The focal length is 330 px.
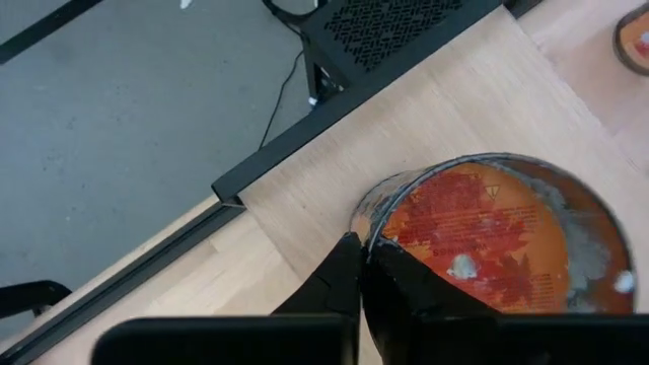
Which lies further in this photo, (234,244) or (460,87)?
(234,244)

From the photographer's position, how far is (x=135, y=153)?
1.20 metres

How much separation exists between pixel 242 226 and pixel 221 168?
91.8cm

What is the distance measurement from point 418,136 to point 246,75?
1.16 meters

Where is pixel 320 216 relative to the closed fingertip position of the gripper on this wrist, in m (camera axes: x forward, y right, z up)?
(0.073, -0.014, 0.002)

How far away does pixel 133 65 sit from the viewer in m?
1.23

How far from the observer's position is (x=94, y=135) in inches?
47.52

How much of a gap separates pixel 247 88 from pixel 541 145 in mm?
1159

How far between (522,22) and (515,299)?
13.77 inches

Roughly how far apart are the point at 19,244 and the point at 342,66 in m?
1.33

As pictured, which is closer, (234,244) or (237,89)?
(234,244)

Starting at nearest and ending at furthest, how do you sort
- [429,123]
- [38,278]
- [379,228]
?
[379,228] < [429,123] < [38,278]

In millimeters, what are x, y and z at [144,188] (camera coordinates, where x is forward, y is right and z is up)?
(1187, -664, -8)

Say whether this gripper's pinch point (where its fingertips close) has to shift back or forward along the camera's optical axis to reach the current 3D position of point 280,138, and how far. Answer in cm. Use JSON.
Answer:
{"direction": "forward", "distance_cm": 4.4}

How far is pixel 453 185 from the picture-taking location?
0.12m

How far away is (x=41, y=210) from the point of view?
118.1 cm

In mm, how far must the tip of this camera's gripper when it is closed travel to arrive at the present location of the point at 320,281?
40

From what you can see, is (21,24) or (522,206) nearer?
(522,206)

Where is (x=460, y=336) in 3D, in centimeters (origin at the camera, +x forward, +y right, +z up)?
(4.3, 1.8, -2.0)

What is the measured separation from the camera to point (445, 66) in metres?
0.19

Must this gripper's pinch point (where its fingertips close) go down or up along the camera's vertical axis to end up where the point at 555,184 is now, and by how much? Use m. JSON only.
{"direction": "up", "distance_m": 0.020}

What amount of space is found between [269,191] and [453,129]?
0.365 ft

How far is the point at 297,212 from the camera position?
183mm

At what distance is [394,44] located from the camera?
2.090 feet

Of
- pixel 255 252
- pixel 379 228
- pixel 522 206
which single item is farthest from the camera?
pixel 255 252

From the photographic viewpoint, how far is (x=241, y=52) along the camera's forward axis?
4.032ft

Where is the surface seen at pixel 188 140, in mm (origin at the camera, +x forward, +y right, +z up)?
(1201, -509, 167)
